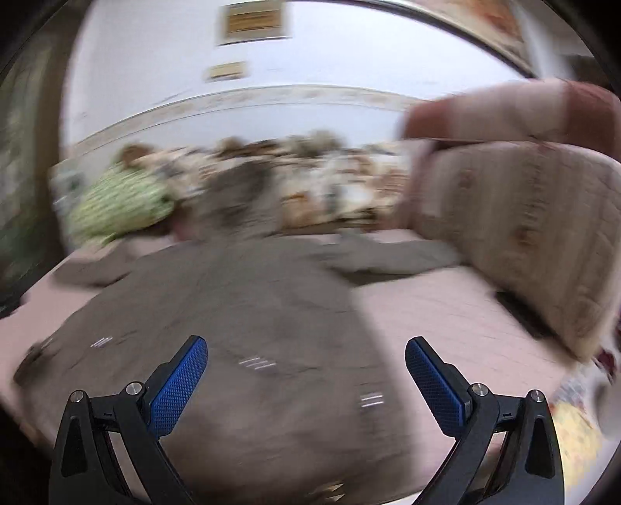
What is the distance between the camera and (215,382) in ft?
0.744

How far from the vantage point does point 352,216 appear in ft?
2.359

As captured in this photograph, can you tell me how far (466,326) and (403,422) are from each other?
245 mm

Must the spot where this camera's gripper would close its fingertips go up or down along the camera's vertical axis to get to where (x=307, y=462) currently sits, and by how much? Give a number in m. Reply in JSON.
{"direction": "down", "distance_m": 0.135}

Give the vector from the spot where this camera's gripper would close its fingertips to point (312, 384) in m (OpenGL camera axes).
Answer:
(0.005, -0.089, -0.107)

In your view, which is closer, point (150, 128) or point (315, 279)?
point (315, 279)

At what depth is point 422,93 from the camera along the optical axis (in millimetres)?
836

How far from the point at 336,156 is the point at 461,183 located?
46.7 cm

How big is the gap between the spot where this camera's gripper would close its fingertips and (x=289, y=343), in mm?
172

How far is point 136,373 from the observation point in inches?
8.33

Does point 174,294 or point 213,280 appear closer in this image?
point 174,294

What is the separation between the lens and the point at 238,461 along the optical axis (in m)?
0.153

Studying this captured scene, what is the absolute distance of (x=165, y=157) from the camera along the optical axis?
0.642 meters

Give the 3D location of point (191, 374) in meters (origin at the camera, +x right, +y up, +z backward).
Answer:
(-0.052, -0.048, -0.091)

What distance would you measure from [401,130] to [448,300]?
87.5 centimetres

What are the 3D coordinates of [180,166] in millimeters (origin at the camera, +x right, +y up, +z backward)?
(-417, 335, -661)

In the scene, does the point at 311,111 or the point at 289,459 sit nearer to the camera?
the point at 289,459

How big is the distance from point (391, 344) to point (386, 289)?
159 millimetres

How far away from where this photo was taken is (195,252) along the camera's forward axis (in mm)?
534

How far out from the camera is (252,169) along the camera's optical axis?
0.653m

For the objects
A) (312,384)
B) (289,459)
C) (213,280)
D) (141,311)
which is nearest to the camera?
(289,459)

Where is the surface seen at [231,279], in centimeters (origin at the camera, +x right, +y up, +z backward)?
(-14.0, -2.3, -43.1)

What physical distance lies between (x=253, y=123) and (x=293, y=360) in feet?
3.189

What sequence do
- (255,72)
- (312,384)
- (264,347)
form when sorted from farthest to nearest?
(255,72) > (264,347) > (312,384)

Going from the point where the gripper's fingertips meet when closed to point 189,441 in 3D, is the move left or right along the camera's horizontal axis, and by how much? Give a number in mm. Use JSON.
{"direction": "left", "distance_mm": 111}

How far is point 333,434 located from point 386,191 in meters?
0.734

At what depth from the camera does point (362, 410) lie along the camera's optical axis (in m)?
0.209
